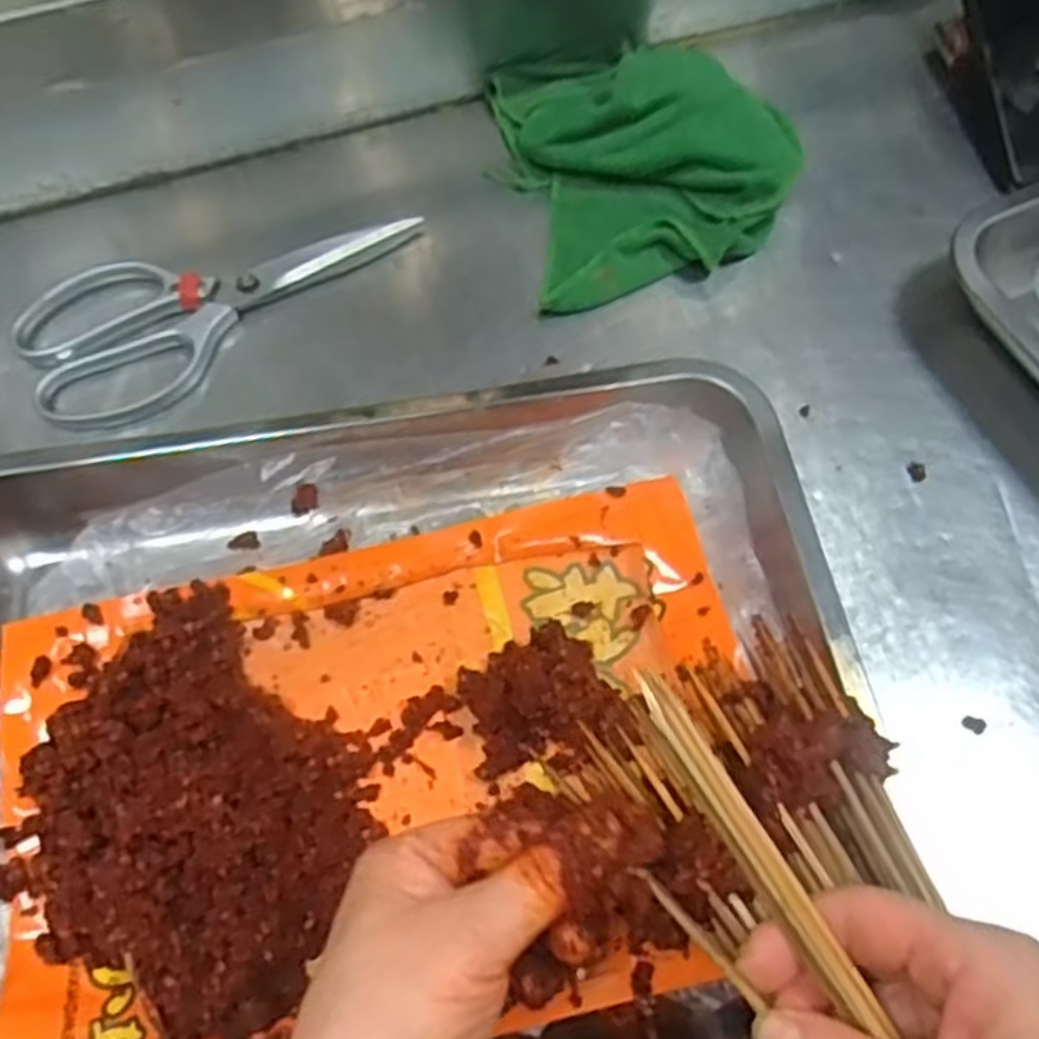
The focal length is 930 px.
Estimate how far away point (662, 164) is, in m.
0.52
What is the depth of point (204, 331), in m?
0.49
